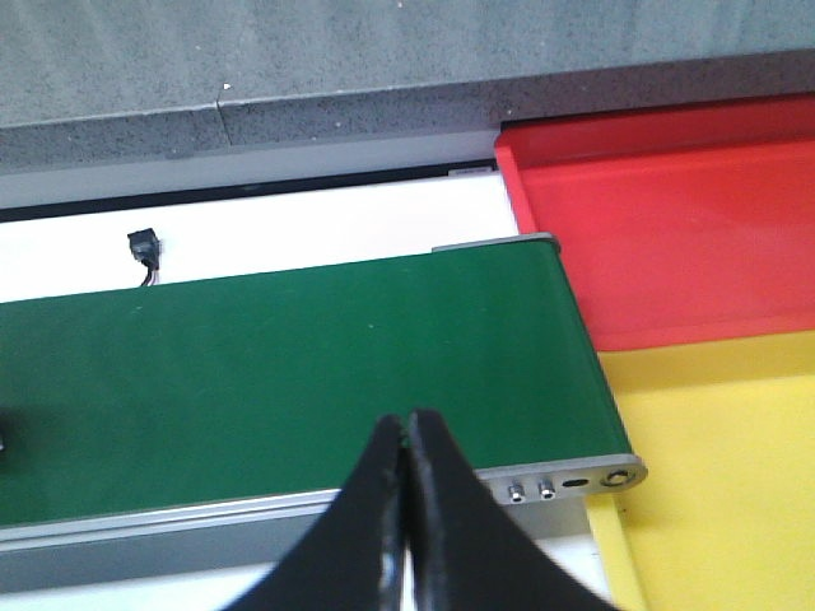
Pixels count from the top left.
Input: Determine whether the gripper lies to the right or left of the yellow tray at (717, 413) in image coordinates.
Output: left
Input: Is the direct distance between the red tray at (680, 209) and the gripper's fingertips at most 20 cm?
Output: no
